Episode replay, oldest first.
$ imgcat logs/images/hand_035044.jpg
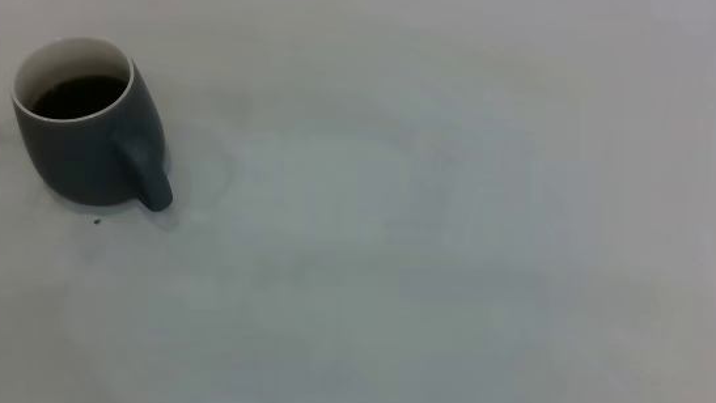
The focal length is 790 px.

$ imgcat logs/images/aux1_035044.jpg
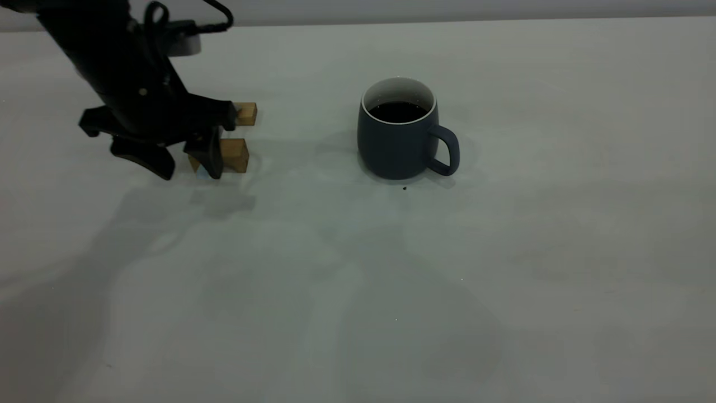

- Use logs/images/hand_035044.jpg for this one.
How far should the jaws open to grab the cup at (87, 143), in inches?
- ~3.6 inches
